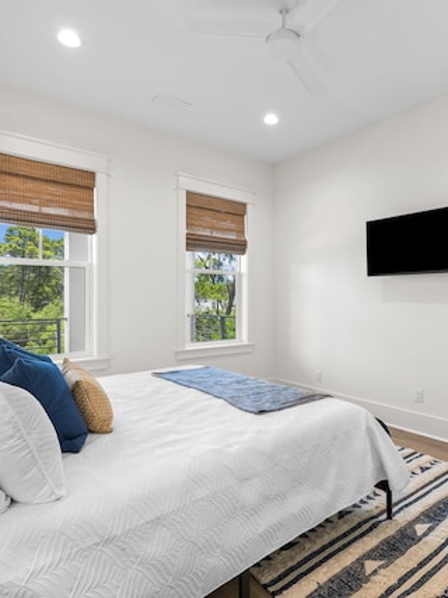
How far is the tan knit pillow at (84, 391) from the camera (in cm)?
174.1
